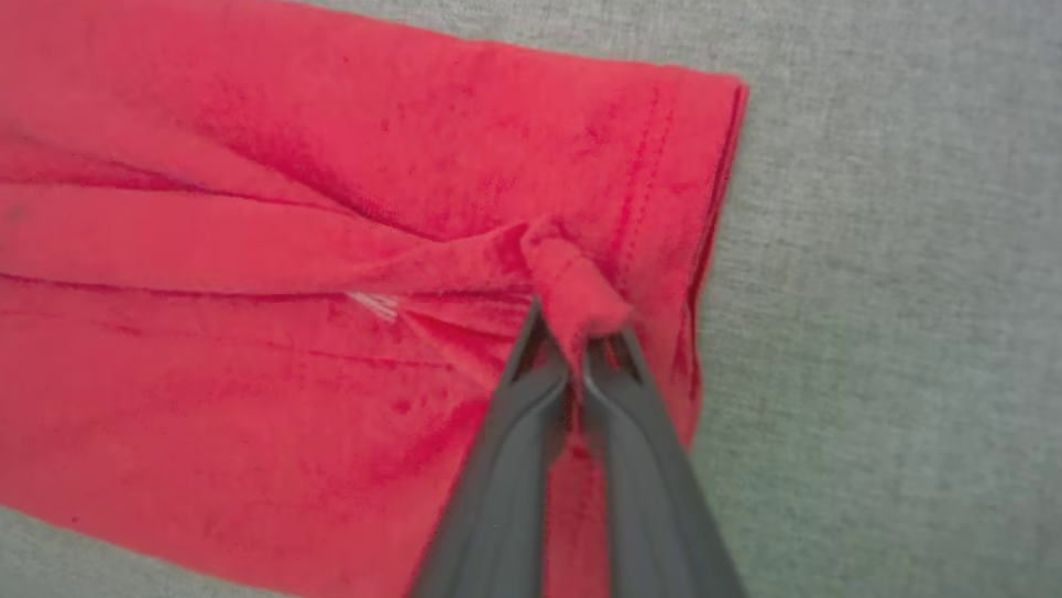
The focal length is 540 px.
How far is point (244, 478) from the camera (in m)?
0.123
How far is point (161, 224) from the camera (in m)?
0.121
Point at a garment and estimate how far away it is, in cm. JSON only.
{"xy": [238, 200], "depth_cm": 12.0}
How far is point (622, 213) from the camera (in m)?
0.113
